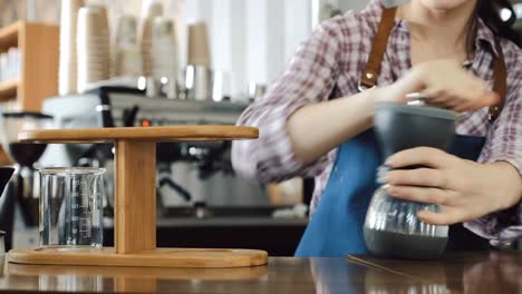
### How far is the glass measuring beaker from where the picture was taken?
A) 1.55 m B) 2.84 m
A

### Compared with the hand-held coffee grinder, is the stacked paper cup located at (93,46) farther from the camera?
A) No B) Yes
B

### which one closer to camera, the wooden stand located at (139,202) or point (206,84)?
A) the wooden stand located at (139,202) B) point (206,84)
A

### How far back from the lens is the grinder lid?
A) 2.39 m B) 1.49 m
B

